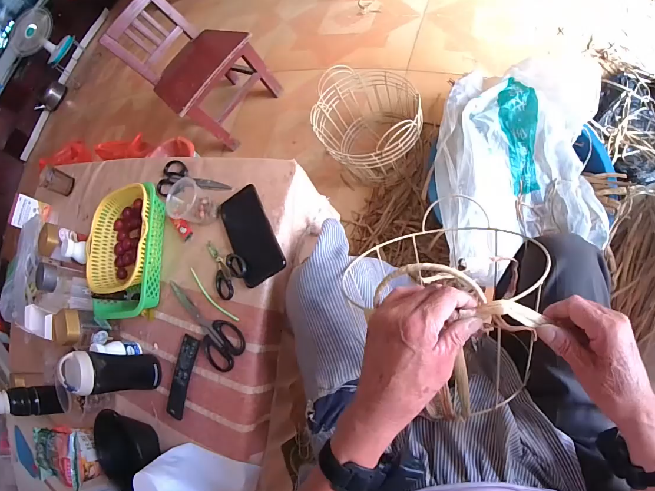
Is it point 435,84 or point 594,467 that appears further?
point 435,84

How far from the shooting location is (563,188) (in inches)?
27.43

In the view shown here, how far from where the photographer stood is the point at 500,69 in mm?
955

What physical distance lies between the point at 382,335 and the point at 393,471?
0.14 metres

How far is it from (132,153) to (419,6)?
1.15 metres

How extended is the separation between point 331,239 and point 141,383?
0.45 metres

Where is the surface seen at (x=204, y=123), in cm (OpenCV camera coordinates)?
(-40.6, -39.0, 107.1)

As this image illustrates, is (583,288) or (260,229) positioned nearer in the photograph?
(583,288)

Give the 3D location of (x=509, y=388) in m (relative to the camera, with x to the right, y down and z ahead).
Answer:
(0.246, 0.198, 0.425)

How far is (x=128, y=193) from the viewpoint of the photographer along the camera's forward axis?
2.089 feet

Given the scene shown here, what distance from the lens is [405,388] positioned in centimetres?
27.4

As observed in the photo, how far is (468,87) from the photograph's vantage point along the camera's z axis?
76.2cm

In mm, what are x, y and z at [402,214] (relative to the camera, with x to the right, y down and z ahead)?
(189, -82, 912)

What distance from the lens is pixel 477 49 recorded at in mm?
1008

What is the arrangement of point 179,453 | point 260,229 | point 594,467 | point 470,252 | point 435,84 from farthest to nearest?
point 435,84, point 260,229, point 470,252, point 179,453, point 594,467

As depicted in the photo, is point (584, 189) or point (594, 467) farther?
point (584, 189)

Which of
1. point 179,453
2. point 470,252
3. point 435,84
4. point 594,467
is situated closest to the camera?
point 594,467

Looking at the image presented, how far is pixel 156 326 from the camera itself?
1.992 ft

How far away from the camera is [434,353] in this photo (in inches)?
11.53

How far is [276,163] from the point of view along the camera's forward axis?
1.981 feet

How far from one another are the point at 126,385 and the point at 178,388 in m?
0.16

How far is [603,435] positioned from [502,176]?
0.56 metres

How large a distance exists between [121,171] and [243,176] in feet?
1.24
